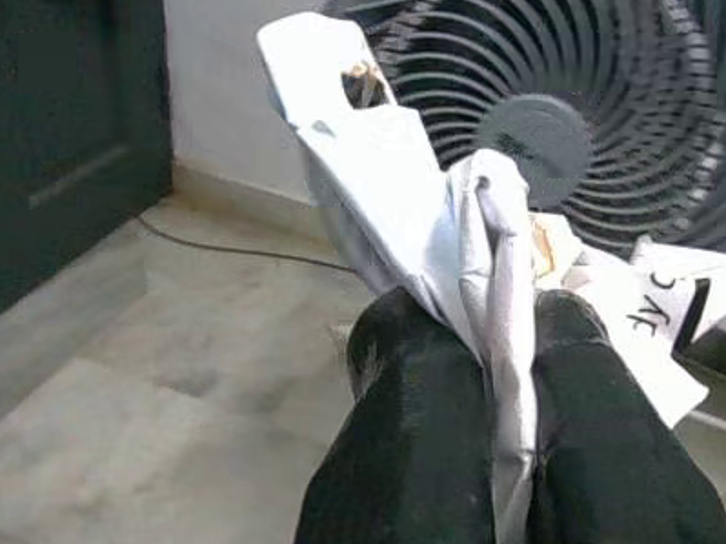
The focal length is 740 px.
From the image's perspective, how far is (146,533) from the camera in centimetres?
92.4

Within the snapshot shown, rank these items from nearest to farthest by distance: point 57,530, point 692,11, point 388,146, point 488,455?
point 488,455, point 388,146, point 692,11, point 57,530

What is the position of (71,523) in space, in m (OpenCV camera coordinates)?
(-0.353, 0.307, 0.932)

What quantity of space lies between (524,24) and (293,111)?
0.974 feet

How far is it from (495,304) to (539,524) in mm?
21

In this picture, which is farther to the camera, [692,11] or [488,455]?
[692,11]

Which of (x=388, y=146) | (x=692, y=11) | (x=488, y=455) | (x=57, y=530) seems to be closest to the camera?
(x=488, y=455)

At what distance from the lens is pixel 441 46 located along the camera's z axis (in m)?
0.374

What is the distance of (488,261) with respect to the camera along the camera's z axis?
7.6 centimetres

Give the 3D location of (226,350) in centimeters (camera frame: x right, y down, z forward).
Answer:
(-21.1, 12.4, 118.3)

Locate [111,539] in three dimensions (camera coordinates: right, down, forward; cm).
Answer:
(-30.1, 32.3, 91.6)

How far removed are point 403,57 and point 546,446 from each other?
34.1 cm

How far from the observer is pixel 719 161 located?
357mm

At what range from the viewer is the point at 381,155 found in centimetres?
8.9

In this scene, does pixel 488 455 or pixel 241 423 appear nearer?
pixel 488 455

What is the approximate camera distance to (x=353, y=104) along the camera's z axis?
102 millimetres

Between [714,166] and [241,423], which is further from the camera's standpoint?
[241,423]

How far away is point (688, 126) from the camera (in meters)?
0.356

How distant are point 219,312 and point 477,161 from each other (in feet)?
3.930

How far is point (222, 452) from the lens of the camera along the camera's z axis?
1023 millimetres

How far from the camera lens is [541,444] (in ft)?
0.210

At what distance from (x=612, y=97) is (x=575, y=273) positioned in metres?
0.287

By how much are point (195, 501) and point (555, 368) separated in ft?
3.163
